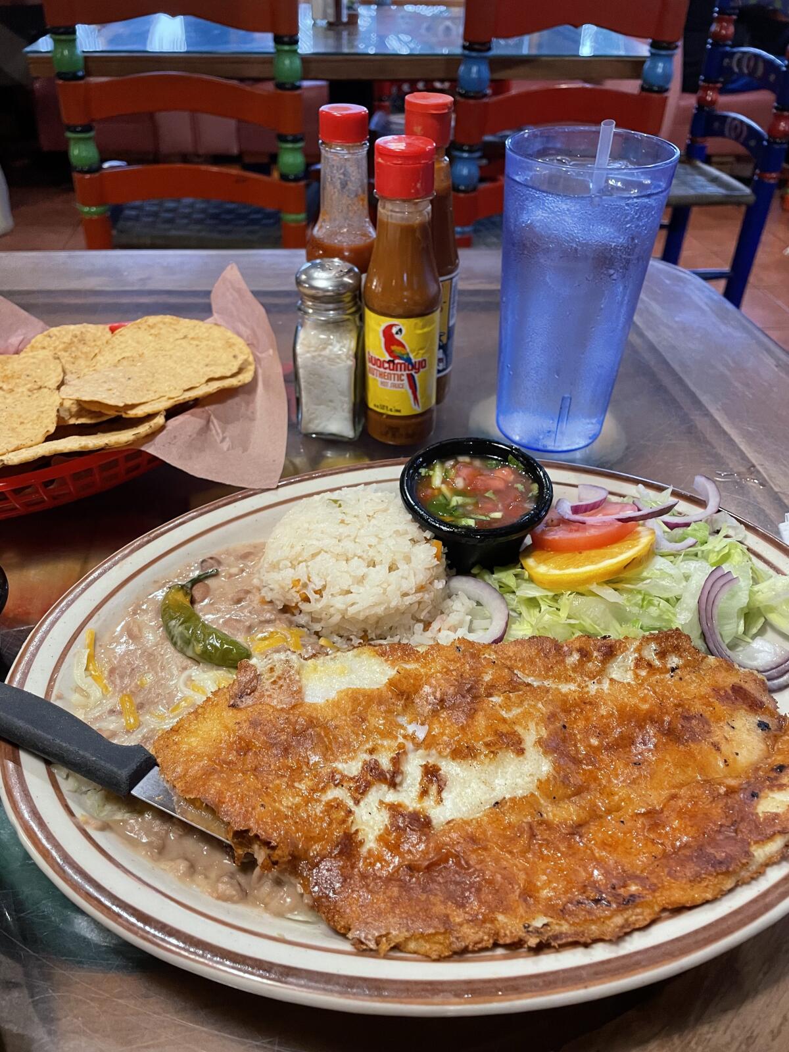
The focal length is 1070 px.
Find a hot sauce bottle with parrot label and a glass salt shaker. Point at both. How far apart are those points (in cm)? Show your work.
Hot sauce bottle with parrot label: pixel (402, 296), depth: about 52.4 cm
Glass salt shaker: pixel (329, 350), depth: about 55.1 cm
Difference in the image plane: about 4.3 cm
Depth difference = 55.1 - 52.4 = 2.7 cm
Straight-line distance = sqrt(difference in the image plane^2 + depth difference^2) = sqrt(4.3^2 + 2.7^2) = 5.1 cm
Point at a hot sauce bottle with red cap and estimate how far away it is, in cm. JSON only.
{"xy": [443, 220], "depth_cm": 57.0}
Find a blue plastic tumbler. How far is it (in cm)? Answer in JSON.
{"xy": [573, 277], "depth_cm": 52.4}
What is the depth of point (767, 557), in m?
0.500
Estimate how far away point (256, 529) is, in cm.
52.2
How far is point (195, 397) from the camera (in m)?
0.544
